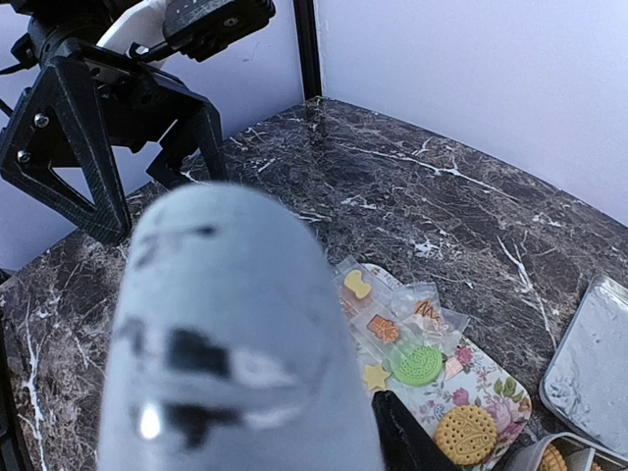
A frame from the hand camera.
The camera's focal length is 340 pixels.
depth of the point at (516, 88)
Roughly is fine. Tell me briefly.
The point at (516, 88) lies at roughly 16 in from the camera.
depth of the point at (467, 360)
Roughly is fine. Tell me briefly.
The point at (467, 360) lies at roughly 10 in from the camera.
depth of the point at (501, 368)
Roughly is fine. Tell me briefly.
The point at (501, 368) lies at roughly 9 in from the camera.
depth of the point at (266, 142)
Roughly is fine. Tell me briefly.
The point at (266, 142) lies at roughly 21 in from the camera.
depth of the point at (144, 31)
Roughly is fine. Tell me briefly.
The point at (144, 31) lies at roughly 6 in from the camera.
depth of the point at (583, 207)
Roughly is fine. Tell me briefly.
The point at (583, 207) lies at roughly 14 in from the camera.
